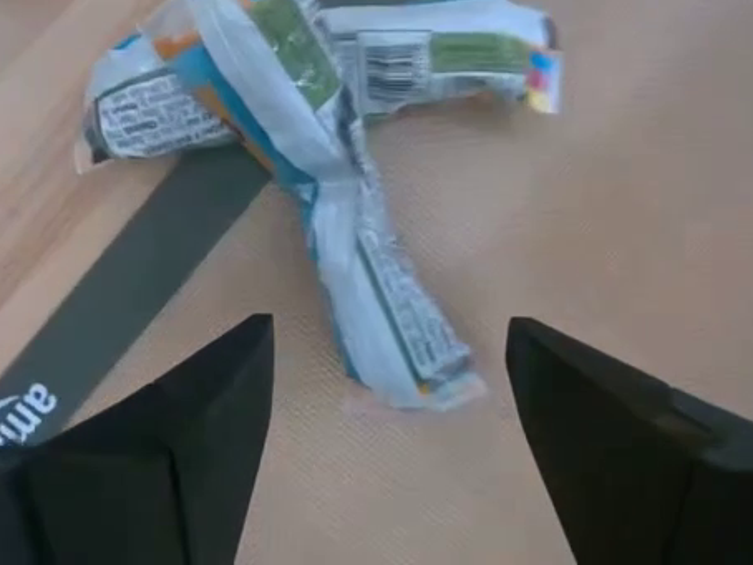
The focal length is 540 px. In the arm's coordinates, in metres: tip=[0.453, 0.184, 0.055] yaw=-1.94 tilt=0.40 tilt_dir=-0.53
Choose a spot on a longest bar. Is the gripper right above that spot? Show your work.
Longest bar: at (374, 274)
Spot straight below the gripper: (372, 336)
Error right in the image ≈ 0.000 m
Error up in the image ≈ 0.016 m
Image right, in the arm's axes = (cos(yaw), sin(yaw)) = (cos(-1.94), sin(-1.94)) = (-0.361, -0.933)
Image up, in the arm's axes = (-sin(yaw), cos(yaw)) = (0.933, -0.361)
Move = error right × image right + error up × image up = 0.000 × (-0.361, -0.933) + 0.016 × (0.933, -0.361) = (0.015, -0.006) m
New position = tip + move = (0.453, 0.184) + (0.015, -0.006) = (0.468, 0.178) m
Length of the move = √(0.015² + (-0.006)²) = 0.016 m
Lined up (within 0.02 m)? 0.016 < 0.02, so yes
